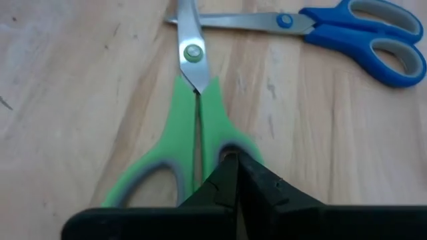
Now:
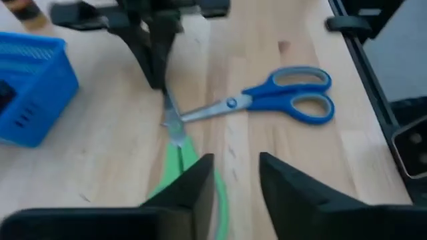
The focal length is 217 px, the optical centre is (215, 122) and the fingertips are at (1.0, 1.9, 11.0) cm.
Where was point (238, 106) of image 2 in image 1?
[293, 28]
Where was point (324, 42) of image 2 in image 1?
out of view
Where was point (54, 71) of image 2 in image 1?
out of view
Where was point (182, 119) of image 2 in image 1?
[202, 21]
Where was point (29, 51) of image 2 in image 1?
out of view
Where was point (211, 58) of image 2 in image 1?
out of view
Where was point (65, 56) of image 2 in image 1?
out of view
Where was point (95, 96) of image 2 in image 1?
out of view
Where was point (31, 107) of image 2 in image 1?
out of view
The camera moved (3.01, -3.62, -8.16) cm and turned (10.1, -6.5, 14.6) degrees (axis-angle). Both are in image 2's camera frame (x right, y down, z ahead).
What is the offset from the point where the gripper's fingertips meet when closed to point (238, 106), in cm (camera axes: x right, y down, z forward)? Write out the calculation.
Match in image 1: (293, 28)
Lens distortion: small
With the camera's turn undone = (293, 28) rotated by (-10.1, 6.5, -14.6) degrees = (294, 49)
Shift in y = 49 − 106 = -57 px
Pixels from centre = 49 − 122 = -73 px
Depth = (focal length × move down − pixels from centre × move ahead) / shift = (217 × (-3.62) − (-73) × (-8.16)) / (-57) = (-785.54 − 595.68) / (-57) = -1381.22 / (-57) = 24.2 cm
Right of the camera = (x − centre x) × depth / focal length = (238 − 215) × 24.2 / 217 = 2.6 cm
Down from the camera = (y − centre y) × depth / focal length = (106 − 122) × 24.2 / 217 = -1.8 cm
Offset = (right, down, depth) − fingertips = (2.6, -1.8, 24.2) − (1.0, 1.9, 11.0) = (1.6, -3.7, 13.2) cm
Is that point where the fingertips would close? no
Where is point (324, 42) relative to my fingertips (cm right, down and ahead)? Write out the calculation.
Match in image 1: out of view, so can't triangulate
Estimated depth ≈ 29.2 cm
Right of the camera ≈ 14.9 cm
Down from the camera ≈ -10.9 cm
Offset = (right, down, depth) − fingertips = (14.9, -10.9, 29.2) − (1.0, 1.9, 11.0) = (13.9, -12.8, 18.2) cm
Is that point where the fingertips would close? no
